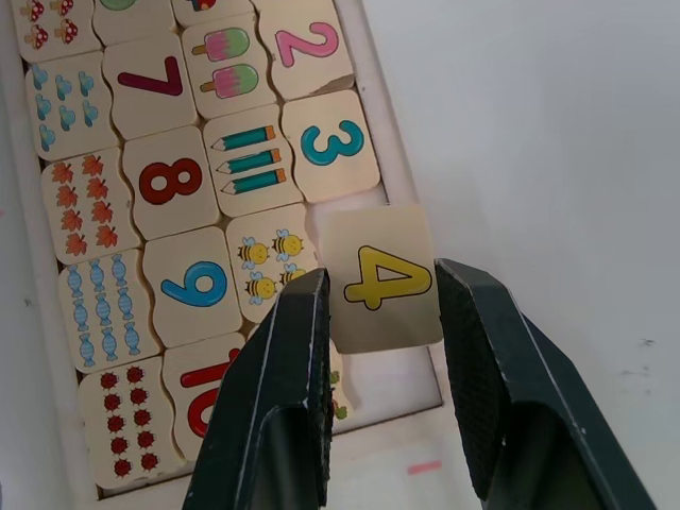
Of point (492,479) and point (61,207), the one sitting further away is point (61,207).
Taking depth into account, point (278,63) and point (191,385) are 0.113 metres apart.
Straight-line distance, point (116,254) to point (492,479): 0.126 metres.
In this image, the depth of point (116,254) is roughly 0.136 metres.
